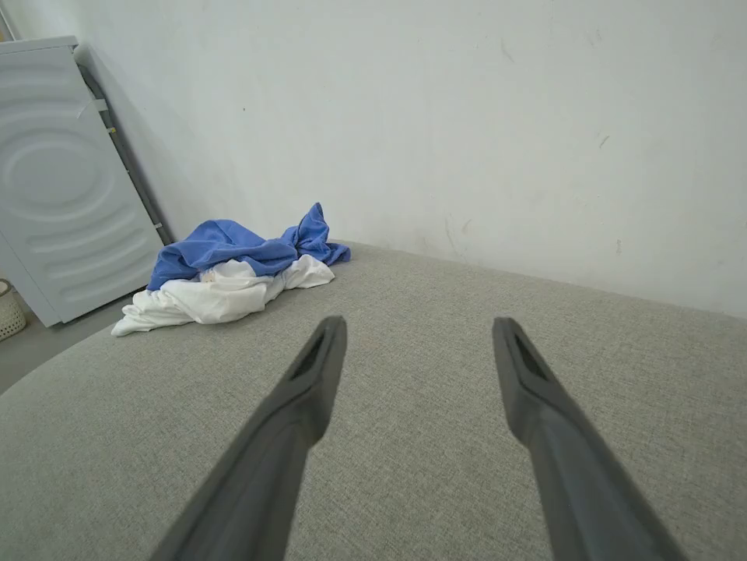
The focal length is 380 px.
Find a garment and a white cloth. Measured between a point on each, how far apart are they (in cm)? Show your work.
Garment: at (193, 252), depth ≈ 41.1 cm
White cloth: at (231, 293), depth ≈ 38.6 cm
Offset across the image ≈ 6.9 cm
Depth offset = 41.1 - 38.6 = 2.5 cm
Distance = √(offset across the image² + depth offset²) = √(6.9² + 2.5²) = 7.3 cm
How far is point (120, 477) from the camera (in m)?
0.258
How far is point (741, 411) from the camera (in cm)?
22.6
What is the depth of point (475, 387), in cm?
26.9
